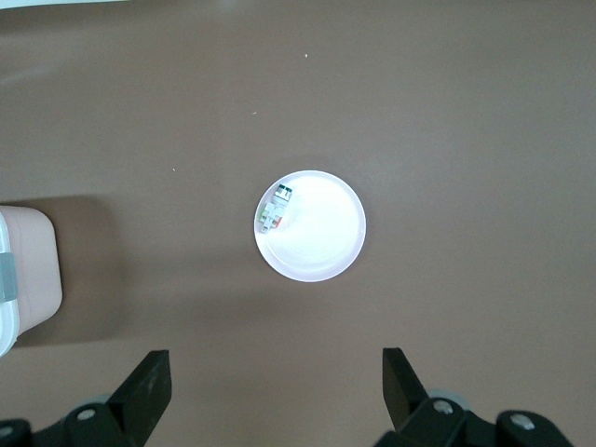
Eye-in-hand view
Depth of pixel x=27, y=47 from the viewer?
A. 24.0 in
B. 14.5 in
A. 24.0 in
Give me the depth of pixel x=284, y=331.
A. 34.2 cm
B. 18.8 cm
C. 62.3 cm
C. 62.3 cm
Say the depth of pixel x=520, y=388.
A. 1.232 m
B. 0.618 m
B. 0.618 m
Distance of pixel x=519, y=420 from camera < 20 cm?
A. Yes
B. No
A. Yes
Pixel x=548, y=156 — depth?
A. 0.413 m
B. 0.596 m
B. 0.596 m
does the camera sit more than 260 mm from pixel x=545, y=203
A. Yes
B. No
A. Yes
